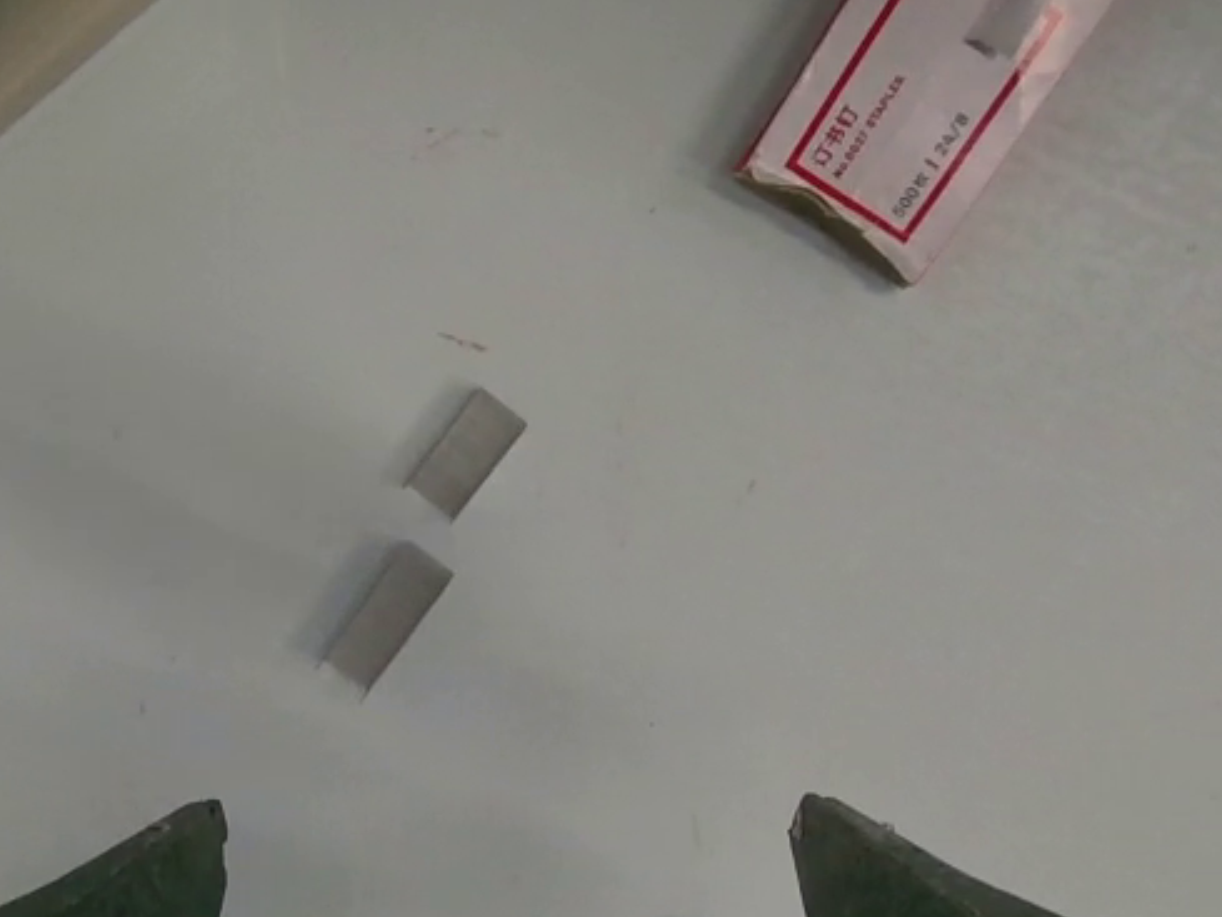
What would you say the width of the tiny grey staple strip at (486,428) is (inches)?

0.5 inches

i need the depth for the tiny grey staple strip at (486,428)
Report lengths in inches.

8.0 inches

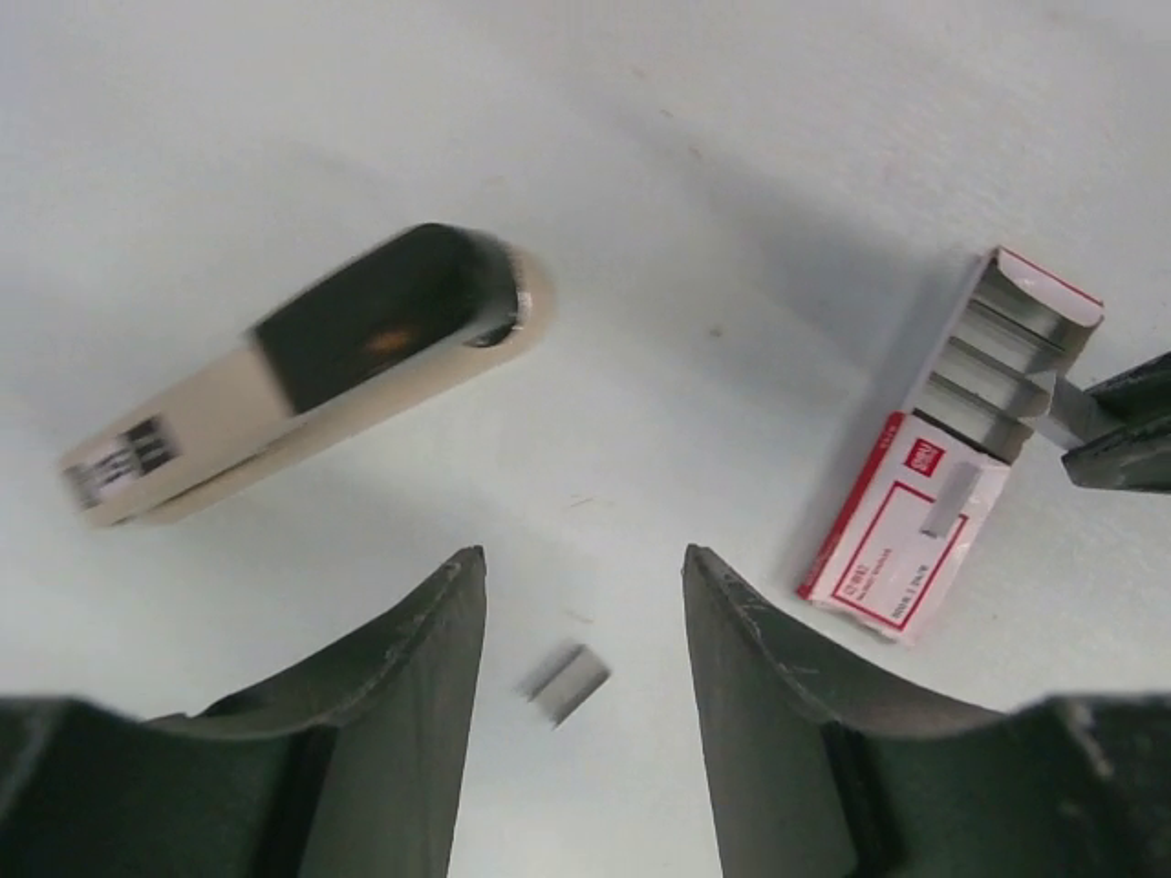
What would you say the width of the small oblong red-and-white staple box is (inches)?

1.6 inches

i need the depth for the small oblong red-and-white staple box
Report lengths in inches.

8.8 inches

